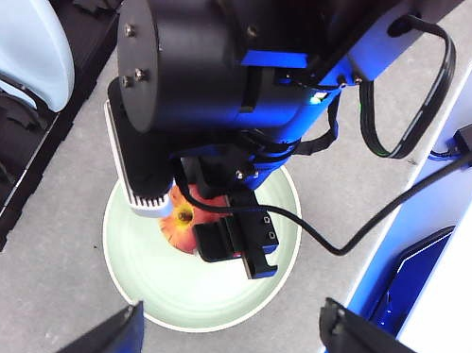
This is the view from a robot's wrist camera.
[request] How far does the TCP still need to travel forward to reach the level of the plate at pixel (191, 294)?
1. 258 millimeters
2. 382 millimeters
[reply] 1
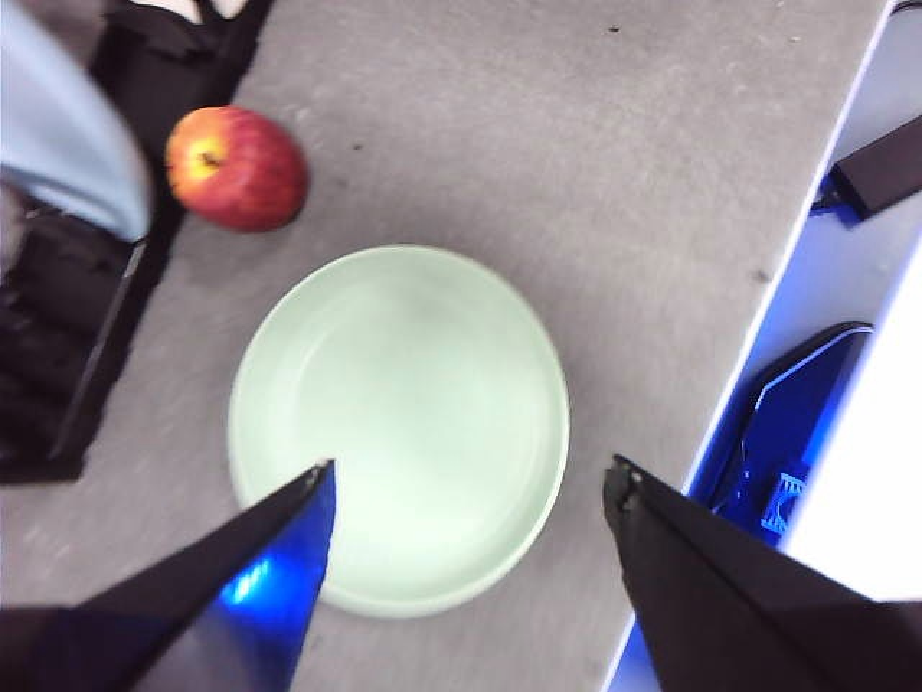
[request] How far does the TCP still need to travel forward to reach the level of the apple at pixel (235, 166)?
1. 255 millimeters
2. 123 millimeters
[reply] 1
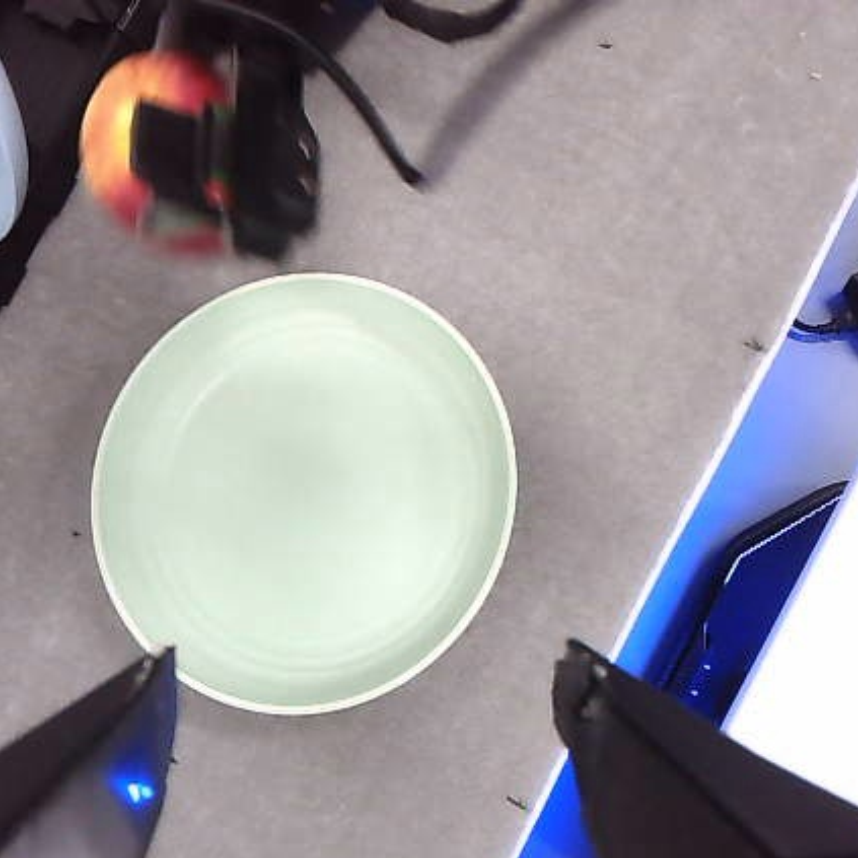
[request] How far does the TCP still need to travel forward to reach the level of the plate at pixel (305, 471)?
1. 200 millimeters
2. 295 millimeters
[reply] 2
